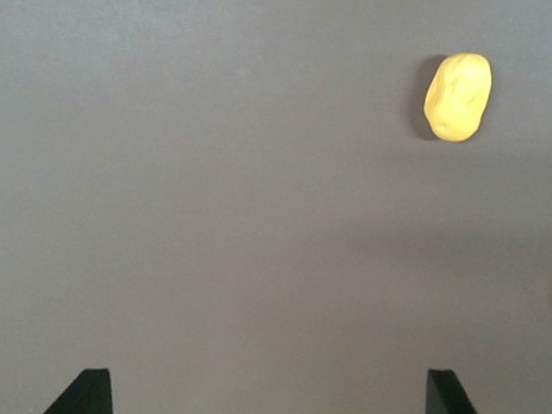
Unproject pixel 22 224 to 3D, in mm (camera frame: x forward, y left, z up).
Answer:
(646, 299, -20)

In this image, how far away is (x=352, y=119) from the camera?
23.39 inches

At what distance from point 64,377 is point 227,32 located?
473 millimetres

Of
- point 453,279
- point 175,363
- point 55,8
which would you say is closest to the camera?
point 55,8

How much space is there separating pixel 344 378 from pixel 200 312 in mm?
198

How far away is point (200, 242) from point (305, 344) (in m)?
0.181

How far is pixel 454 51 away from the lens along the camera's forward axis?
571 millimetres

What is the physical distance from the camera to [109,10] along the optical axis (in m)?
0.581

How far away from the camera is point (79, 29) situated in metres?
0.588

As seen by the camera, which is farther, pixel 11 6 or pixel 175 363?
pixel 175 363

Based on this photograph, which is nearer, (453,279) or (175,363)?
(453,279)

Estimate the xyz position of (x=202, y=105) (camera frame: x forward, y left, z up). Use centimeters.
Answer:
(60.0, 8.2, 11.3)

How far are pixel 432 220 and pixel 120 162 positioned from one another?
1.201 ft

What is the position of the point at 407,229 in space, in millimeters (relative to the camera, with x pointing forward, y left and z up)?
(620, -155, -27)

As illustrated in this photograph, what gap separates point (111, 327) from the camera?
67.1 centimetres

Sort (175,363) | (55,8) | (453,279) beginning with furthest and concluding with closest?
(175,363), (453,279), (55,8)

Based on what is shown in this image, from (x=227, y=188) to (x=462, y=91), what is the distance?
0.278m

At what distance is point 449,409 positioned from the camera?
0.124 meters

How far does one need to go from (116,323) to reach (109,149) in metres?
0.216

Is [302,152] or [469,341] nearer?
[302,152]

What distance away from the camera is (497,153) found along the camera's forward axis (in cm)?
59.4

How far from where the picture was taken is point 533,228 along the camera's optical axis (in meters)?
0.611

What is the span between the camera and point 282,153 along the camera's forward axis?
0.608 metres
